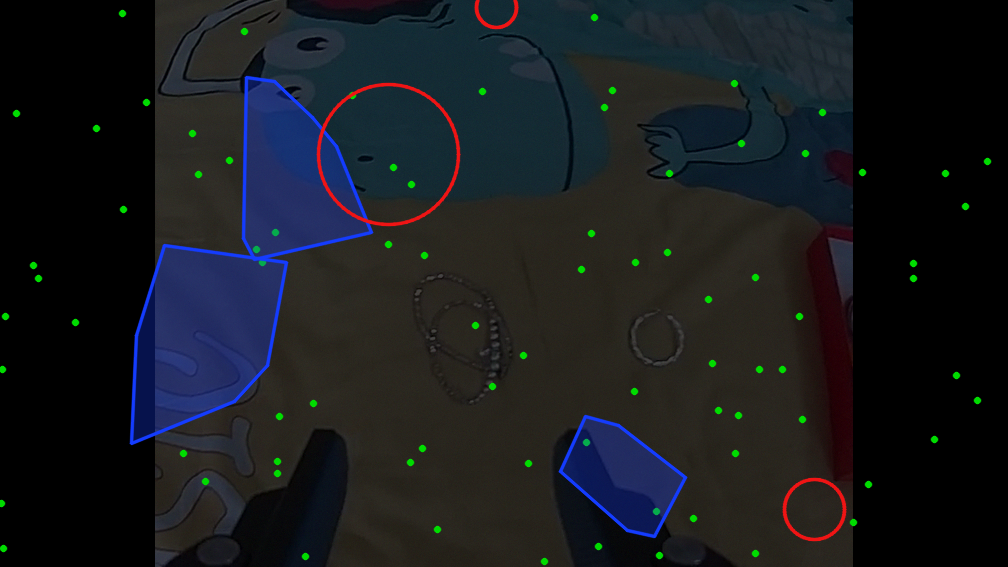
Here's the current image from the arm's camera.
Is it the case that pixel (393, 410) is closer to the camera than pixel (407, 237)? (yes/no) yes
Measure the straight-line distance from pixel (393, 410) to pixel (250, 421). 9.4cm
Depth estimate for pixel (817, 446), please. 35.4cm
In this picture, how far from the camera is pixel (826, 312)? 39.7cm
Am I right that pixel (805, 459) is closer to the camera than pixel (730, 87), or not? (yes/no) yes
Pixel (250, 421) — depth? 33.4cm
